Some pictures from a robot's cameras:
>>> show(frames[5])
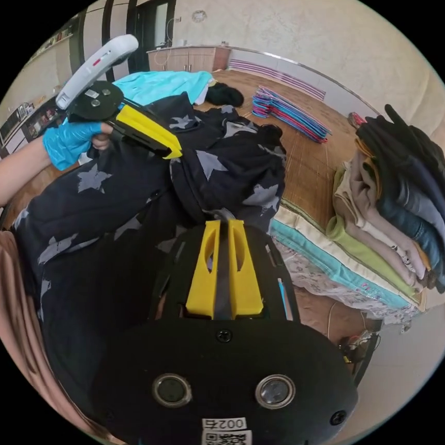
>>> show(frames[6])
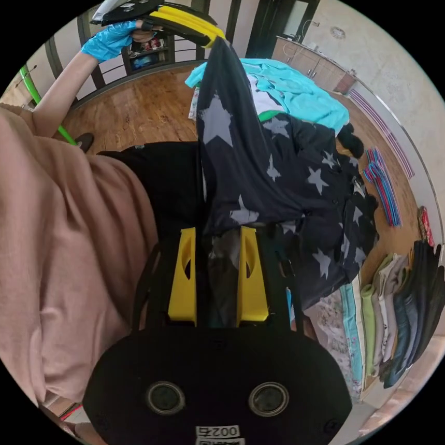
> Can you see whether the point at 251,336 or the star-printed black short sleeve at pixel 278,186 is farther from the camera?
the star-printed black short sleeve at pixel 278,186
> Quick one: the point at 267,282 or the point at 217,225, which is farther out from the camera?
the point at 217,225
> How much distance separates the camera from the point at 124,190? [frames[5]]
about 23.4 centimeters
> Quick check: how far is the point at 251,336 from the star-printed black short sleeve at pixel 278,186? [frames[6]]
about 34.3 centimeters
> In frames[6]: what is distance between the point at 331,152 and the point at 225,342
about 61.9 centimeters
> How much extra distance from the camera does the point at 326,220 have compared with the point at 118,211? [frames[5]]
about 8.1 centimeters
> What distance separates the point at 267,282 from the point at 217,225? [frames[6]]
about 17.3 centimeters
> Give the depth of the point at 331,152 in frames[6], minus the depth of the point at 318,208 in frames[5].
9.9 centimeters
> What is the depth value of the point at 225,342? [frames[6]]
about 4.2 centimeters
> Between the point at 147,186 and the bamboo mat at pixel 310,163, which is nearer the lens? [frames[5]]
the point at 147,186
